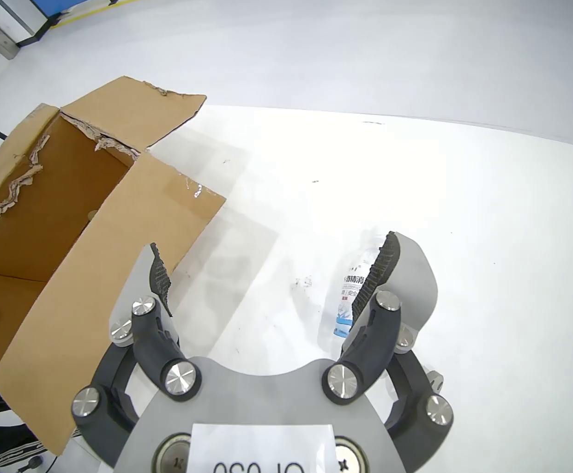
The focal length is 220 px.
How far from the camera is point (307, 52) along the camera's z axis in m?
1.338

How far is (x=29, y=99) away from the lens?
1.823 m

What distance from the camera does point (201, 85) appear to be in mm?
1441

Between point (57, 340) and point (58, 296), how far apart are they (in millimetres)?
42

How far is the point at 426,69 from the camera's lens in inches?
45.02

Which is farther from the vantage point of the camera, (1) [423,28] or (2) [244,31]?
(2) [244,31]

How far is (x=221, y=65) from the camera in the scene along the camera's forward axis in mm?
1455

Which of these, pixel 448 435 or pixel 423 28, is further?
pixel 423 28

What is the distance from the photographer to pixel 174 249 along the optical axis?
218 mm

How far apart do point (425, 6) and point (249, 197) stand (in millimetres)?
1889

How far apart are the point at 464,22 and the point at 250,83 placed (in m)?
1.330

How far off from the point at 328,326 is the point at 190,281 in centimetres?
22.5

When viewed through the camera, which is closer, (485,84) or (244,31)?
(485,84)

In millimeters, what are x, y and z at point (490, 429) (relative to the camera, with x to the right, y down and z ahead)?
(238, 224, 249)

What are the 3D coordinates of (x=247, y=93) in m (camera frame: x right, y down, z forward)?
(-0.258, -0.883, 1.329)

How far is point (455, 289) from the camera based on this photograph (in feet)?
0.977

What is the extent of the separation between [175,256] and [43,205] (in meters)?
0.333

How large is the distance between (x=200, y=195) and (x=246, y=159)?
204 mm

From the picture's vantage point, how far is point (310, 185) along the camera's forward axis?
0.374 meters

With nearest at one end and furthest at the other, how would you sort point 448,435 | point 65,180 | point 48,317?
point 48,317 < point 448,435 < point 65,180

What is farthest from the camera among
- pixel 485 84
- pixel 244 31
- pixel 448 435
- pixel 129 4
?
pixel 129 4

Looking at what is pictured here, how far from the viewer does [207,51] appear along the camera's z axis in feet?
5.046

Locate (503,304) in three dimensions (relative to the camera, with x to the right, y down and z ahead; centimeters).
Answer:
(27.4, 8.7, 28.3)
